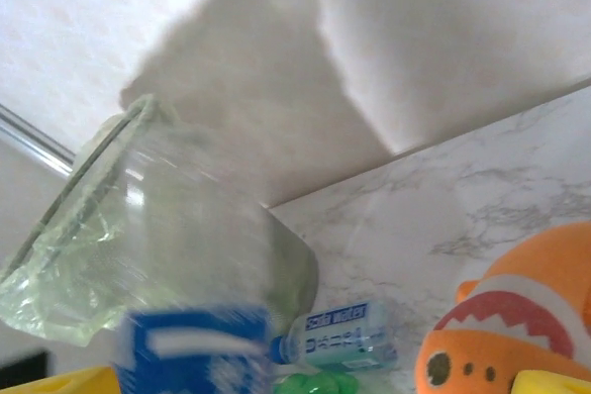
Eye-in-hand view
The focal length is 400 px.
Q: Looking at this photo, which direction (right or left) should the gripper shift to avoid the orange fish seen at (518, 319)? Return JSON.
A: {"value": "left"}
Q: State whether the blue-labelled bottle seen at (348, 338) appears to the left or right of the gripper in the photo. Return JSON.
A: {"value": "right"}
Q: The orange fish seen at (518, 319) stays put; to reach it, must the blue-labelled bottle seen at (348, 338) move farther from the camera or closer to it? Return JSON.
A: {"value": "closer"}
